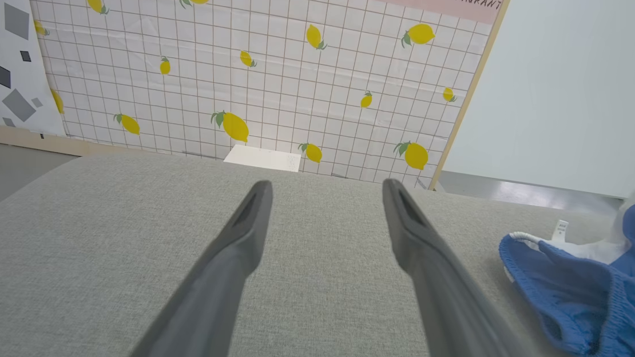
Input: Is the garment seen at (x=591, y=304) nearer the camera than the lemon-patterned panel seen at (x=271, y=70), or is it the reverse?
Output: The garment.
